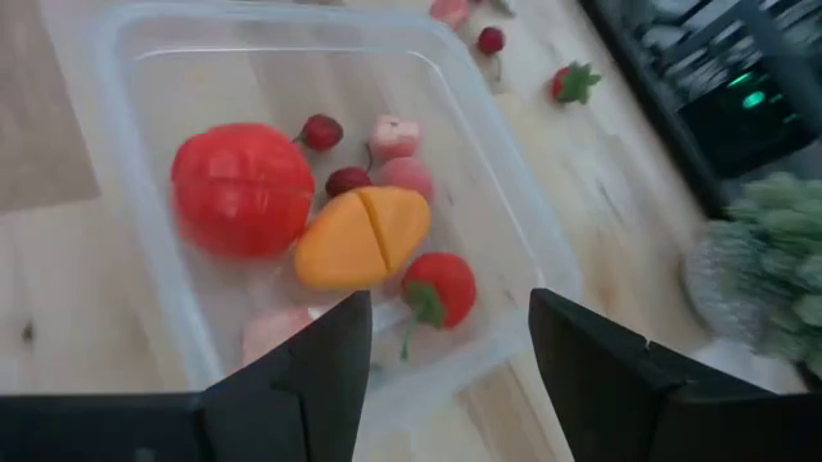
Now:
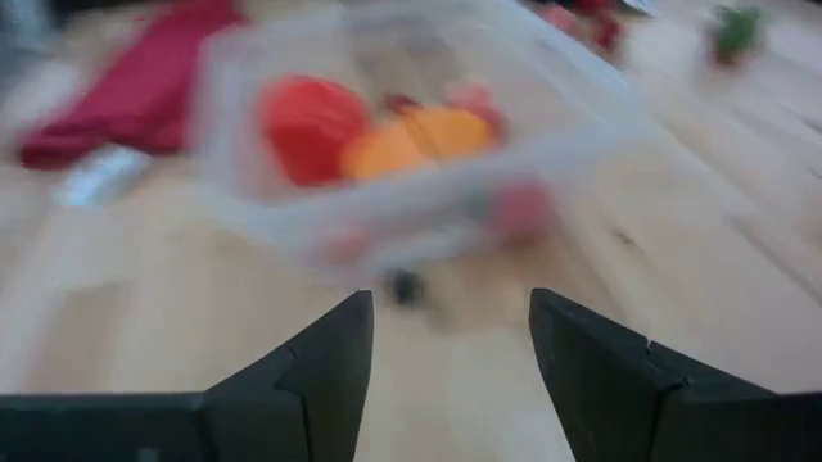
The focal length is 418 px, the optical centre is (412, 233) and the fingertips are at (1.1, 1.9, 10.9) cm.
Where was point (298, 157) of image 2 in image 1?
[238, 239]
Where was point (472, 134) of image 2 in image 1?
[417, 227]
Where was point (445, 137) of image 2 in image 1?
[392, 231]
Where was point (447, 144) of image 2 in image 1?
[396, 235]
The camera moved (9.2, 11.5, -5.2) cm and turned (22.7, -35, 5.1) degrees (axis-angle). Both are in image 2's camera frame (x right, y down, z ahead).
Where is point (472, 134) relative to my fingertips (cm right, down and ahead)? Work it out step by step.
Same point in image 1: (417, 227)
Lens distortion: small
With the camera's turn undone = (417, 227) rotated by (-22.7, 35, -5.1) degrees = (740, 412)
Disparity in y = 412 − 134 = 278 px
Pixels from centre = 412 − 233 = 179 px
Depth = (focal length × move down − pixels from centre × move ahead) ÷ disparity = (418 × 11.5 − 179 × (-5.2)) ÷ 278 = (4807 − (-930.8)) ÷ 278 = 5737.8 ÷ 278 = 20.6 cm
Right of the camera = (x − centre x) × depth ÷ focal length = (472 − 412) × 20.6 ÷ 418 = 3.0 cm
Down from the camera = (y − centre y) × depth ÷ focal length = (134 − 233) × 20.6 ÷ 418 = -4.9 cm
From the fingertips = (right, down, depth) − fingertips = (3.0, -4.9, 20.6) − (1.1, 1.9, 10.9) = (1.9, -6.8, 9.7) cm
Between the fingers? no
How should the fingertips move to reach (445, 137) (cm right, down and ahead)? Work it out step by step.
Same point in image 1: (392, 231)
Lens distortion: small
With the camera's turn undone = (392, 231) rotated by (-22.7, 35, -5.1) degrees = (701, 417)
Disparity in y = 417 − 137 = 280 px
Pixels from centre = 417 − 233 = 184 px
Depth = (focal length × move down − pixels from centre × move ahead) ÷ disparity = (418 × 11.5 − 184 × (-5.2)) ÷ 280 = (4807 − (-956.8)) ÷ 280 = 5763.8 ÷ 280 = 20.6 cm
Right of the camera = (x − centre x) × depth ÷ focal length = (445 − 412) × 20.6 ÷ 418 = 1.6 cm
Down from the camera = (y − centre y) × depth ÷ focal length = (137 − 233) × 20.6 ÷ 418 = -4.7 cm
From the fingertips = (right, down, depth) − fingertips = (1.6, -4.7, 20.6) − (1.1, 1.9, 10.9) = (0.5, -6.6, 9.7) cm
Between the fingers? no
